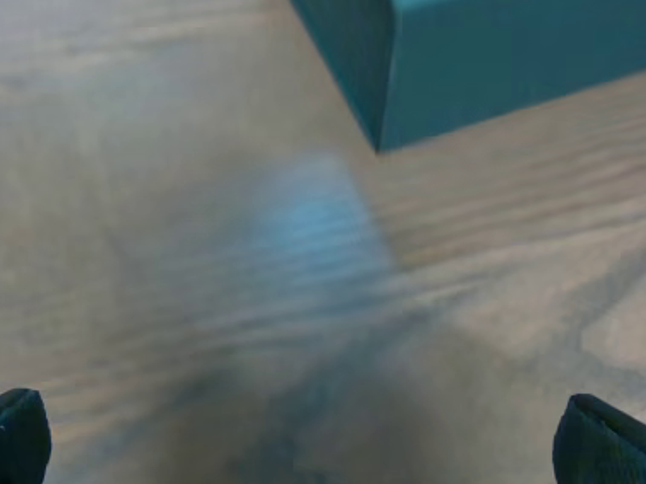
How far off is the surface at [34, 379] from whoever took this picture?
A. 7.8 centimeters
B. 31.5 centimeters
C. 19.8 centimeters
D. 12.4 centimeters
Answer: C
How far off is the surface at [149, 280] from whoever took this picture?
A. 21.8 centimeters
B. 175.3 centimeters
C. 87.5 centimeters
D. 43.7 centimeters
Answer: A
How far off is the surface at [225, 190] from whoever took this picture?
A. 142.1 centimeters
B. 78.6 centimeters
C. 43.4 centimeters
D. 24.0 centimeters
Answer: D
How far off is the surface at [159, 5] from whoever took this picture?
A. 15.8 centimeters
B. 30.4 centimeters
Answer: B
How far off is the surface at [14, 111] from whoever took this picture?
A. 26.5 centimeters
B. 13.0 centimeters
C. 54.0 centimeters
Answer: A
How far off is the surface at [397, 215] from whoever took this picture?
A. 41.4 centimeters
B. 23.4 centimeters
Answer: B
